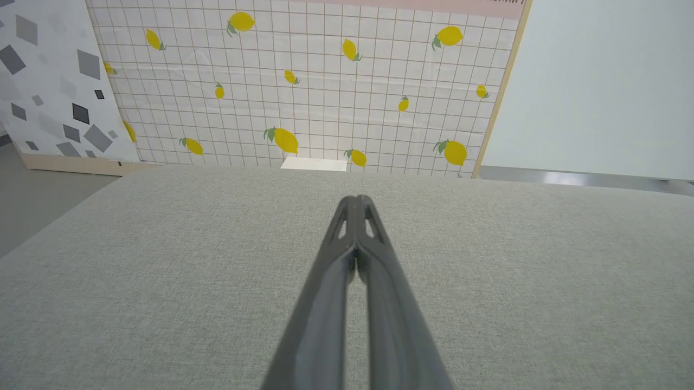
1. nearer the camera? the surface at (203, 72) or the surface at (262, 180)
Closer: the surface at (262, 180)
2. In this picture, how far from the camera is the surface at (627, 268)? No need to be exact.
The depth is 259 mm.
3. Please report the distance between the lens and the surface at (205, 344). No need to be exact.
Around 188 mm.
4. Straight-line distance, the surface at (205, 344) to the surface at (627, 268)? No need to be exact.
About 400 mm, straight-line.
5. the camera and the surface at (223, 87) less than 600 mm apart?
no
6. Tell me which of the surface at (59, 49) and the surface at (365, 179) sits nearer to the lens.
I'd say the surface at (365, 179).
